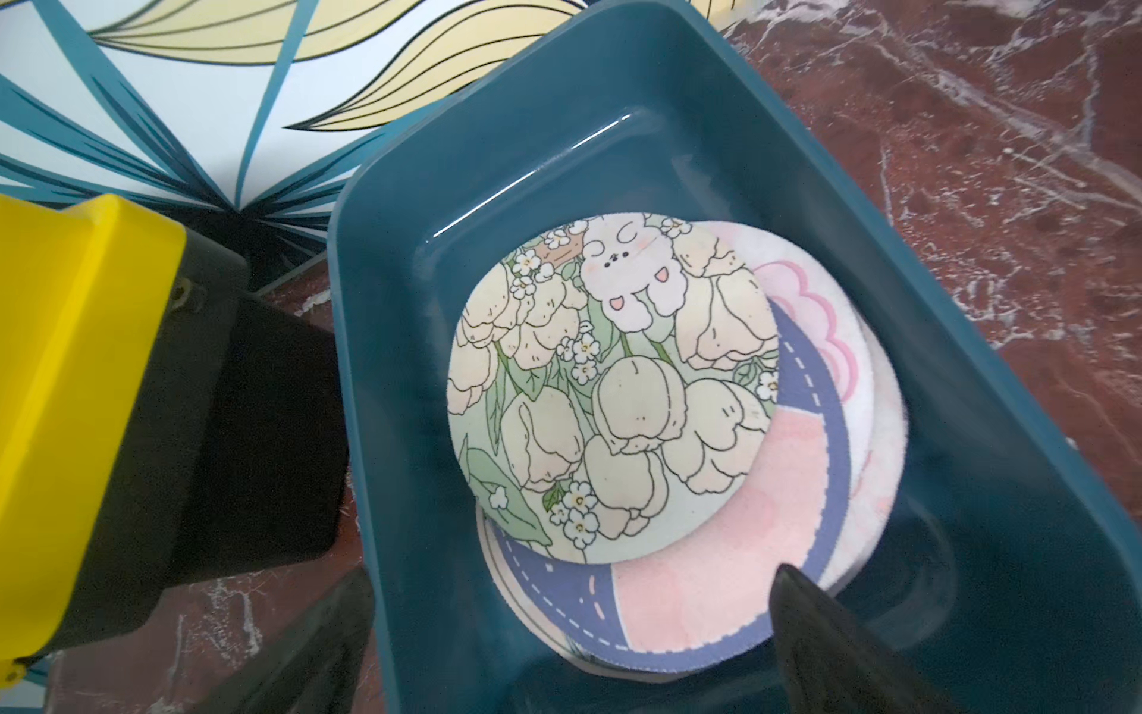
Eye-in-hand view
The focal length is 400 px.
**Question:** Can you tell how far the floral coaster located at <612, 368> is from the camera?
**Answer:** ~20.8 centimeters

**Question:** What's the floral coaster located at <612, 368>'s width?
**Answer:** ~17.8 centimeters

